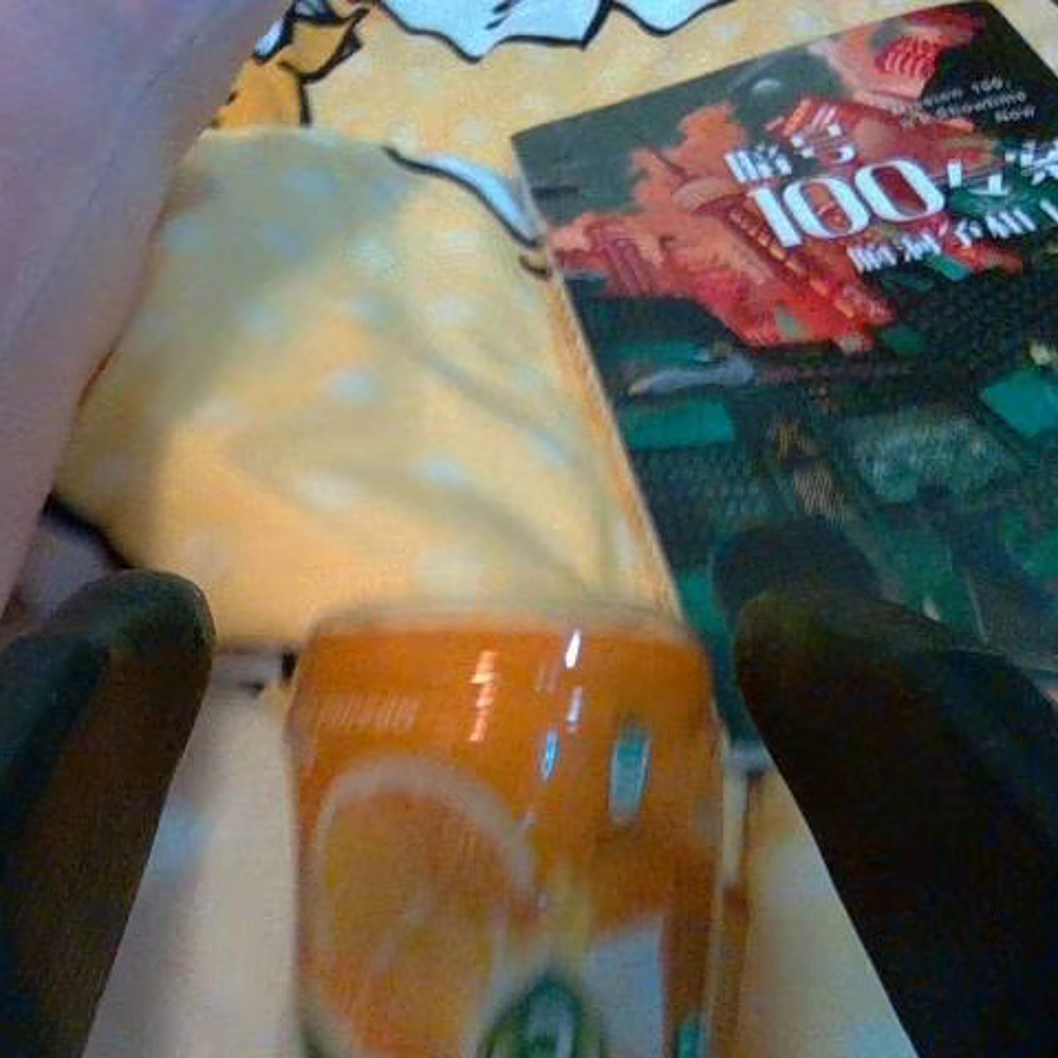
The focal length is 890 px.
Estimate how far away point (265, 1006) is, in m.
0.152
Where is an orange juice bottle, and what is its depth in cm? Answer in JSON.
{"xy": [508, 836], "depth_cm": 9.6}
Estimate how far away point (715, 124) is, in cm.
25.2
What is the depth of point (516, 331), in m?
0.216
